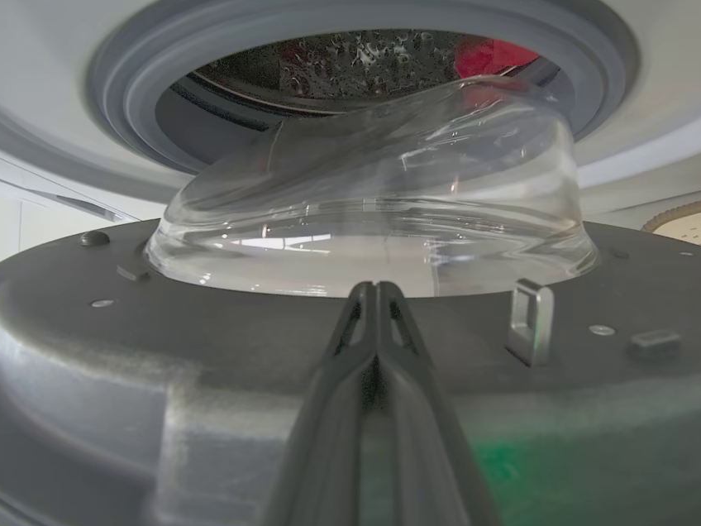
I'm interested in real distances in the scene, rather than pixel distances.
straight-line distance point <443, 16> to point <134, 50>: 4.6 in
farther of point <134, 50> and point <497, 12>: point <134, 50>
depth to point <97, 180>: 11.8 in
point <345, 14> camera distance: 5.0 in
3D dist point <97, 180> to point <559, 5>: 12.0 in
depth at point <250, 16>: 5.2 in
